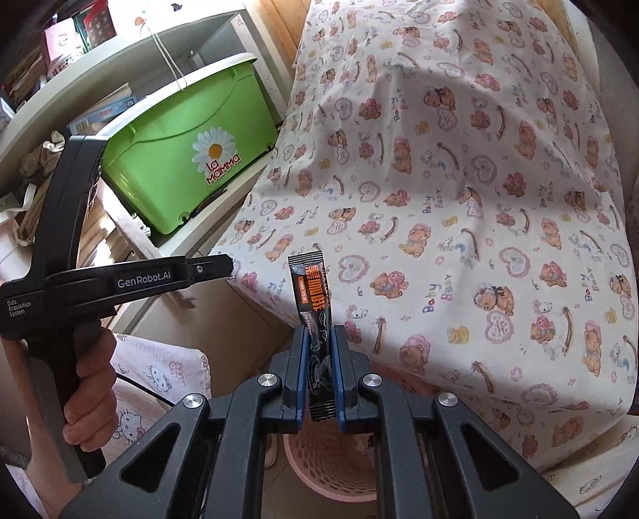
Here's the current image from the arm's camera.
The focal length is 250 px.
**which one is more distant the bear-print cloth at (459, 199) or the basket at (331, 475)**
The basket.

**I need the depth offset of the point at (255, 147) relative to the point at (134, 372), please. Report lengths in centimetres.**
29.8 cm.

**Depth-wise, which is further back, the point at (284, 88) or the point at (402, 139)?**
The point at (284, 88).

